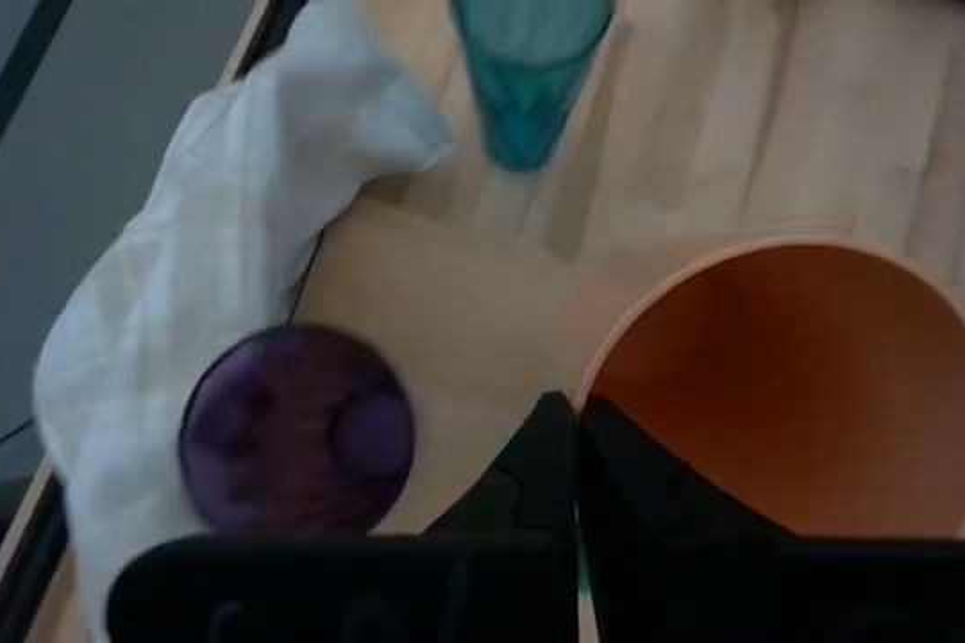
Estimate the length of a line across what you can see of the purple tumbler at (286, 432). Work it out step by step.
Real span ≈ 9.1 cm
Opposite edges: (181, 432), (413, 432)
Span in the image = 413 - 181 = 232 px
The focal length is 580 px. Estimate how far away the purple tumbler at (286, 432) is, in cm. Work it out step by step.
Distance from the camera = focal length · real span / span in the image = 580 · 9.1 / 232 = 22.8 cm
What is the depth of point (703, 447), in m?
0.165
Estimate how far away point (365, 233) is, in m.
0.405
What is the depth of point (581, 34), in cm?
31.8
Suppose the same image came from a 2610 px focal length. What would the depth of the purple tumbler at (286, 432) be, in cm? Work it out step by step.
Distance from the camera = focal length · real span / span in the image = 2610 · 9.1 / 232 = 102.4 cm
